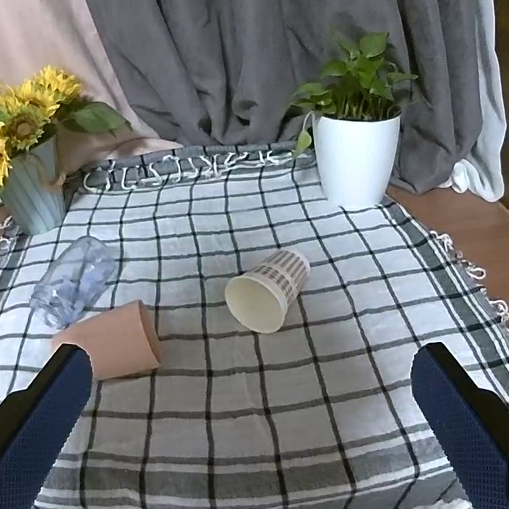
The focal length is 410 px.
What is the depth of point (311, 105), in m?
0.586
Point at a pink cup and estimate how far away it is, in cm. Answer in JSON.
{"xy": [113, 338], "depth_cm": 38.3}
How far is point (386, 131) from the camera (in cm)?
57.3
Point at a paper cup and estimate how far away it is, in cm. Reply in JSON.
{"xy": [269, 289], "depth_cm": 42.6}
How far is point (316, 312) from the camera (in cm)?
47.4
